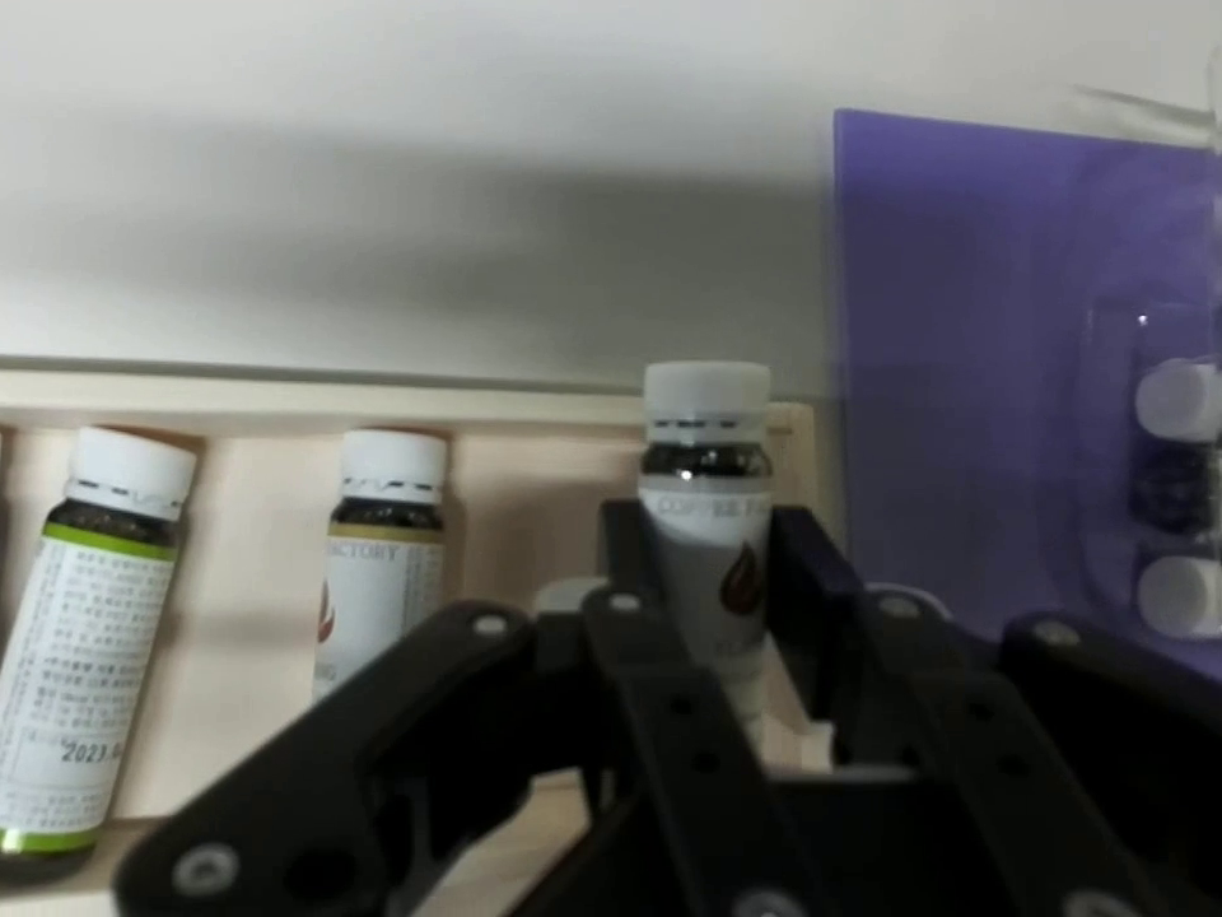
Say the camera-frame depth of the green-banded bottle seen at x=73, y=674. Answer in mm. 168 mm, roughly.
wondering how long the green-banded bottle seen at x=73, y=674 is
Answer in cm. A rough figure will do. Probably 8 cm.
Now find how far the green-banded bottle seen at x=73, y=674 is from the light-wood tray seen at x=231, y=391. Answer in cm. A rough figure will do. Just about 6 cm.
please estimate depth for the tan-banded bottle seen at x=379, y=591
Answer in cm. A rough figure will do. I'd say 18 cm.
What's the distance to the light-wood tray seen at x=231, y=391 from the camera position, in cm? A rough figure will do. About 19 cm from the camera.
